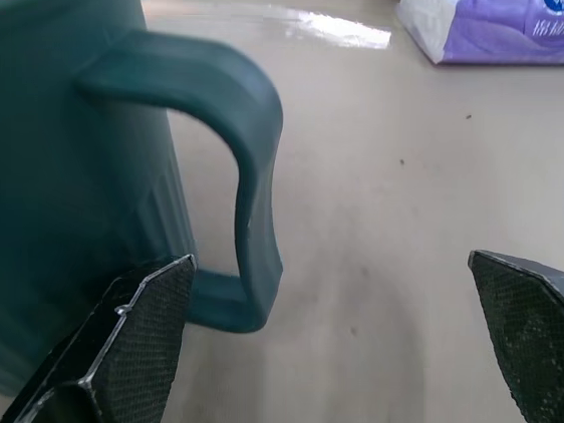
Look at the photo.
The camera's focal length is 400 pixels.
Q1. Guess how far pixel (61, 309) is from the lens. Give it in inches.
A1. 3.0in from the camera.

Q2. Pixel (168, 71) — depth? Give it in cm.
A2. Maybe 6.2cm.

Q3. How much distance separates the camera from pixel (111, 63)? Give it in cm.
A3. Depth: 6.2cm.

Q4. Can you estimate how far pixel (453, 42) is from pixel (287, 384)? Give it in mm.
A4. Approximately 211mm.

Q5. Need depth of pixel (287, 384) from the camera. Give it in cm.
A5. Approximately 10.0cm.

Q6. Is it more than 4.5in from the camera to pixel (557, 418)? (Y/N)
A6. N.

